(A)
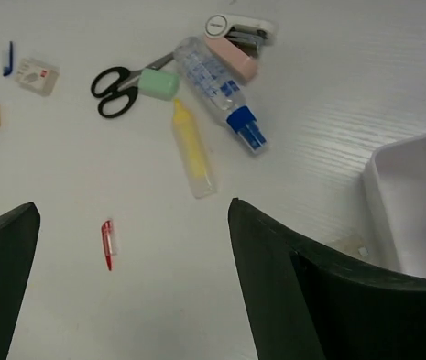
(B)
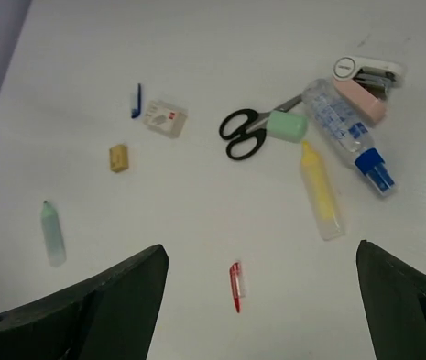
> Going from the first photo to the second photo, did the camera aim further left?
yes
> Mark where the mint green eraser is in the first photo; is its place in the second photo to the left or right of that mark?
right
